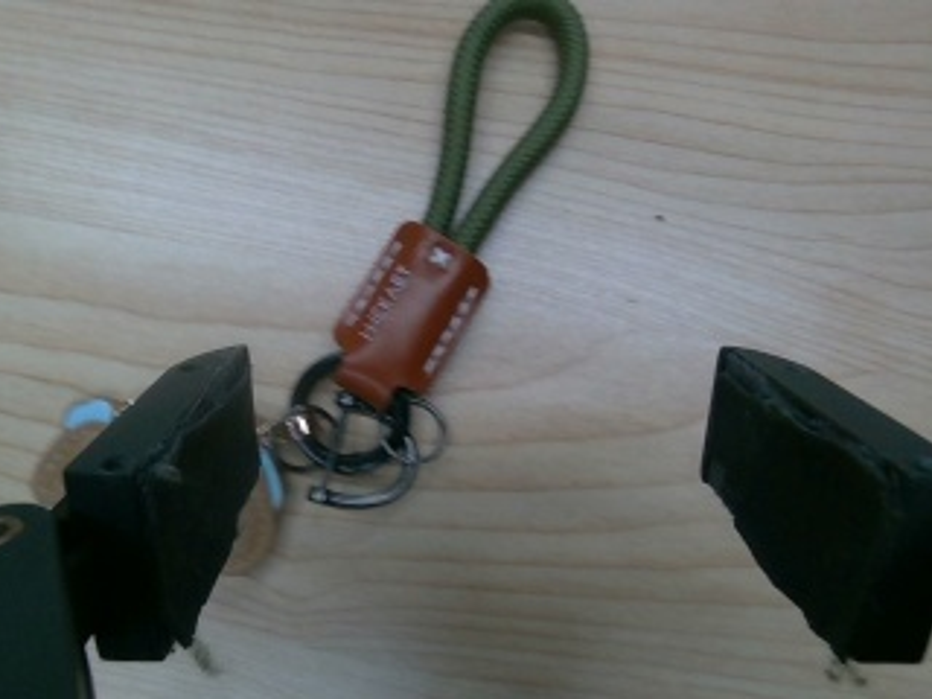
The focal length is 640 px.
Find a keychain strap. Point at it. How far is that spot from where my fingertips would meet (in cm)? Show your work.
Where the fingertips would meet: at (479, 386), depth ≈ 11.2 cm
Keychain strap: at (467, 71), depth ≈ 14.5 cm
Forward = object depth - fingertip depth = 14.5 - 11.2 = 3.3 cm
Right of the fingertips ≈ 0.0 cm
Down from the fingertips ≈ -7.0 cm
Straight-line distance = √(forward² + right² + down²) = √(3.3² + 0.0² + (-7.0)²) = 7.7 cm
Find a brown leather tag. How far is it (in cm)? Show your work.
Pixel: (412, 310)
Edge pixels: (359, 394), (453, 243)
Size in pixels = √((453 - 359)² + (394 - 243)²) = 178 px
Real size ≈ 3.9 cm
Distance from the camera = focal length · real size / size in pixels = 640 · 3.9 / 178 = 14.0 cm
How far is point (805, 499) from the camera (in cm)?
7.4
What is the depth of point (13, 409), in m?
0.151
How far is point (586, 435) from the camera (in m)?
0.147
